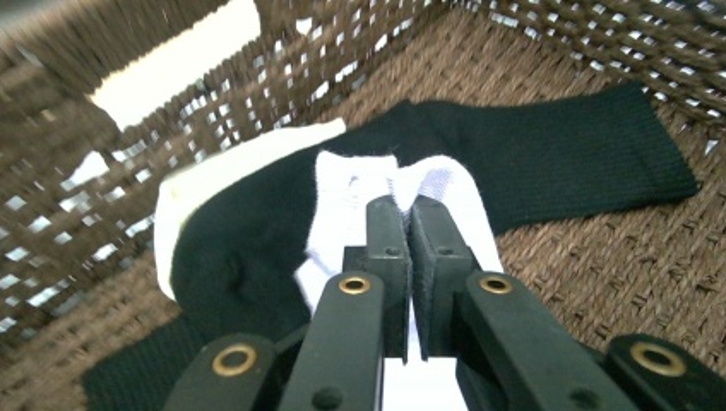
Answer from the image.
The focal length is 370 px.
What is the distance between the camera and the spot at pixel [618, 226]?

I'd say 18.5 centimetres.

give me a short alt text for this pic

a dark gripper reaches into a woven basket with black and white socks in it.

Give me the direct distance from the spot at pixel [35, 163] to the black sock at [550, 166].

About 22.8 centimetres apart.

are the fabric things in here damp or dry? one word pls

unknown

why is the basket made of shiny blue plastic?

it isn't shiny blue plastic, it's a brown woven basket.

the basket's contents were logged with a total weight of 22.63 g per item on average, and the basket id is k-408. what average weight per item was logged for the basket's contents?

22.63 g

